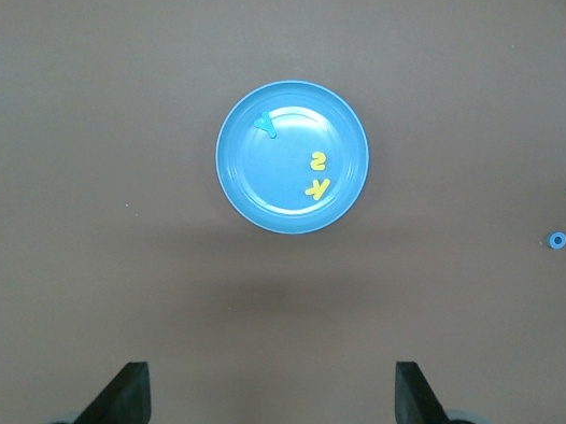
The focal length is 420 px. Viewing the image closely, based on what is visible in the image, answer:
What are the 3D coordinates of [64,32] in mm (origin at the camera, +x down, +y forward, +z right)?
(-228, 538, -278)

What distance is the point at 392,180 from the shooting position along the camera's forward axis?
1.855 feet

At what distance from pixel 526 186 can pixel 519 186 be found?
1.1 centimetres

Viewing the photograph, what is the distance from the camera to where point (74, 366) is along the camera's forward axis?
61.8 cm

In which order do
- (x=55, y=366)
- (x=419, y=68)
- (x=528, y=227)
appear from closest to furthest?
(x=419, y=68)
(x=528, y=227)
(x=55, y=366)

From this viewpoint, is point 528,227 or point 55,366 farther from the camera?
point 55,366

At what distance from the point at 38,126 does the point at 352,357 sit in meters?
0.539

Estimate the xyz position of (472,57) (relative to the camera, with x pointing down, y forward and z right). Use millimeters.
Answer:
(-203, 536, 250)

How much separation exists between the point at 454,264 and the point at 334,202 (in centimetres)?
19.9

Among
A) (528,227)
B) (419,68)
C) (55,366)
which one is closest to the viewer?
(419,68)

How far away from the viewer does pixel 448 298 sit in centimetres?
59.4

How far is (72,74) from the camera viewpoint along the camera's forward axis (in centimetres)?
54.7

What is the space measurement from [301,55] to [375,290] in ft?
1.105

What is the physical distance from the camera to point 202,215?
0.577 meters

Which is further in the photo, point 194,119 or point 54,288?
point 54,288

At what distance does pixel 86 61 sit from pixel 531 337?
732 millimetres

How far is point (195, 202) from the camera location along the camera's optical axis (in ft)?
1.884

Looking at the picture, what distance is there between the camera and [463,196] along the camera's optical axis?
1.863 ft

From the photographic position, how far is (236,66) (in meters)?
0.542

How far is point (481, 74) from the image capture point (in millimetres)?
539

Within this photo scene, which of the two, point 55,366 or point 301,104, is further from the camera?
point 55,366

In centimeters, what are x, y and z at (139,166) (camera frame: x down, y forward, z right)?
(-6.1, 56.6, -19.2)

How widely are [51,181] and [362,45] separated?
451 millimetres
